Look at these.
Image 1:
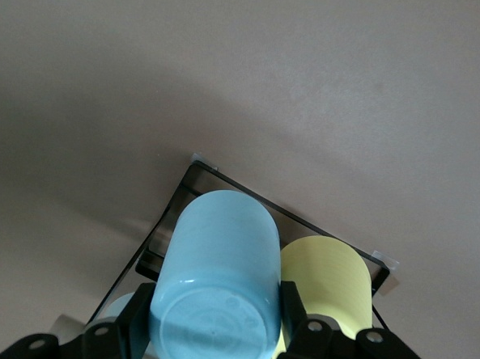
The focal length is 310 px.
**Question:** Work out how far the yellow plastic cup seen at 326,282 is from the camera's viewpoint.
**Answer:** 225 millimeters.

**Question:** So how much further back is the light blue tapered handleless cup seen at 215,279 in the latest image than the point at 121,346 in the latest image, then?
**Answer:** 23 millimeters.

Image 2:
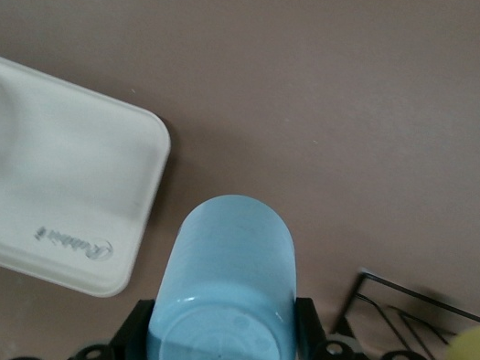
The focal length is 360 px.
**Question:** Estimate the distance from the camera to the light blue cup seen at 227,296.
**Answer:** 128 millimeters.

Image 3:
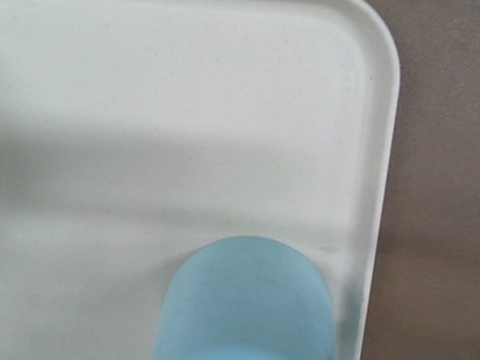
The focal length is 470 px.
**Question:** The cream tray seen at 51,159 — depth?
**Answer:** 200 millimeters.

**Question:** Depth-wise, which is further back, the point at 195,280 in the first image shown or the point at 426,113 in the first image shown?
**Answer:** The point at 426,113 in the first image shown.

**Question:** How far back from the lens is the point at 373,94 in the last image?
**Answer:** 188 millimeters.

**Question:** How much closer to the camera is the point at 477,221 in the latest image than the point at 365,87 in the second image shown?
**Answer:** 171 millimeters.

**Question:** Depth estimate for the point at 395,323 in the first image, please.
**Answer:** 351 millimeters.

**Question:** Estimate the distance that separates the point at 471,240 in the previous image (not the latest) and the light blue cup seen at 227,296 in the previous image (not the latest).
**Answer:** 381 millimeters.

